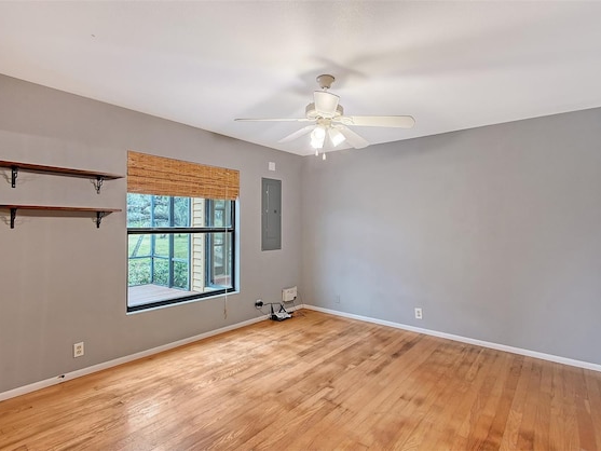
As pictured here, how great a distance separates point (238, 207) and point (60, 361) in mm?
2428

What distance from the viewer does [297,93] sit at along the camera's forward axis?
282cm

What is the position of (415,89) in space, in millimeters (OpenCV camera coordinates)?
(965, -1138, 2697)

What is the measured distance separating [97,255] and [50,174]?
80 cm

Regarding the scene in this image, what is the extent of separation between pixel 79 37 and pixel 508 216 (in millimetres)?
4010

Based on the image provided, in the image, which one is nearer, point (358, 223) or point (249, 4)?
point (249, 4)

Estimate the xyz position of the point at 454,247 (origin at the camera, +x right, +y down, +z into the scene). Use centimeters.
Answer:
(184, 26, 384)

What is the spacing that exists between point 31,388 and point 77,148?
6.69 feet

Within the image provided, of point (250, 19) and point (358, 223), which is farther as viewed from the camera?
point (358, 223)

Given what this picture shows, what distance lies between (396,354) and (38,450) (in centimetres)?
294

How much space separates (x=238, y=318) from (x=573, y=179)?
4088 millimetres

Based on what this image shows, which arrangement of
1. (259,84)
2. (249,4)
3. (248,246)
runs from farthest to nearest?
(248,246), (259,84), (249,4)

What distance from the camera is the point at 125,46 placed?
2176 millimetres

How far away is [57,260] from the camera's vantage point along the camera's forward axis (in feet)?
9.58

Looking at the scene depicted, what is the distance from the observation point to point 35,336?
2.79 meters

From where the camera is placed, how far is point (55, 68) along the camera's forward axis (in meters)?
2.52

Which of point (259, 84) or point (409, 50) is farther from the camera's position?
point (259, 84)

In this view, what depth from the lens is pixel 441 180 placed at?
394 cm

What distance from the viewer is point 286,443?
6.76 feet

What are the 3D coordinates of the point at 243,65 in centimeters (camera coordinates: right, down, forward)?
(-40, -114, 236)

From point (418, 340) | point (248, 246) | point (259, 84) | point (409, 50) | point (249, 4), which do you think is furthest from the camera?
point (248, 246)

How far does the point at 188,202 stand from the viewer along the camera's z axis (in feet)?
13.4

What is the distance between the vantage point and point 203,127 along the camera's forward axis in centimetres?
394
